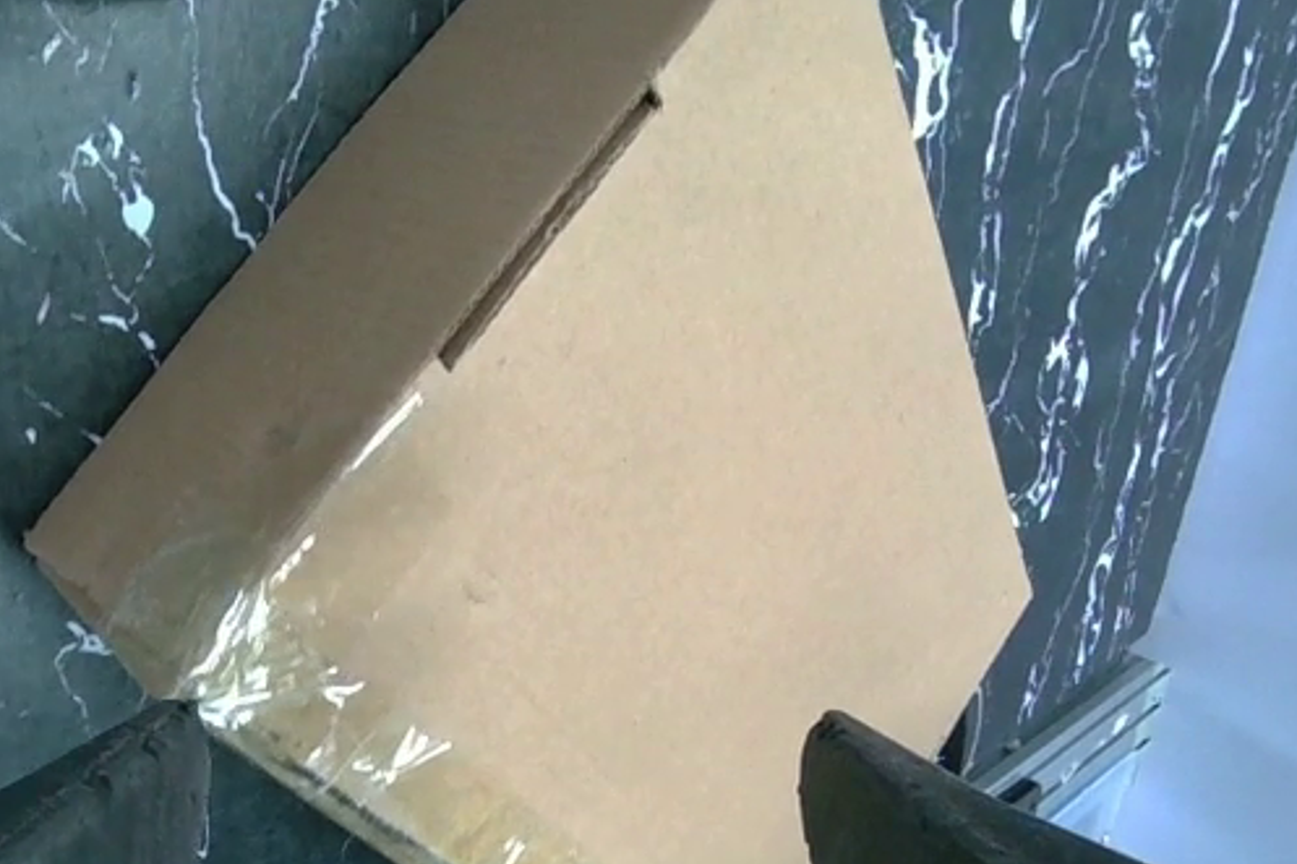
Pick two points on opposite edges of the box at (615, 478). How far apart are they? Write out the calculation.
Physical size ≈ 18.1 cm
Endpoints: (365, 837), (894, 79)
Apparent size = sqrt((894 - 365)^2 + (837 - 79)^2) = 924 px
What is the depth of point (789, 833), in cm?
30.7
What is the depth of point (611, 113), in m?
0.183
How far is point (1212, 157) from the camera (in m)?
0.528
